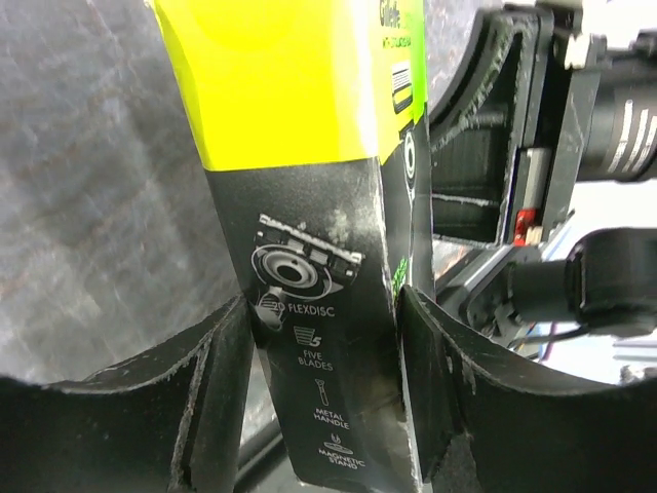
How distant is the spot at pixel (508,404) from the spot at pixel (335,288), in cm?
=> about 7 cm
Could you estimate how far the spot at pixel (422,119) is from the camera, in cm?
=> about 15 cm
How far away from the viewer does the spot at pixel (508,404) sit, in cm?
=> about 6 cm
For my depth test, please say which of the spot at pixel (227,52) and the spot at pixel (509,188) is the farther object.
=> the spot at pixel (509,188)
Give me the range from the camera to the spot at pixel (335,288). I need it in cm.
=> about 12 cm
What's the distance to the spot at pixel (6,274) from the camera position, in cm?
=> about 15 cm
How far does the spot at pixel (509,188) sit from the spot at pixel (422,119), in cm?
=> about 6 cm
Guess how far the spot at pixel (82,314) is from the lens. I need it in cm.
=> about 16 cm
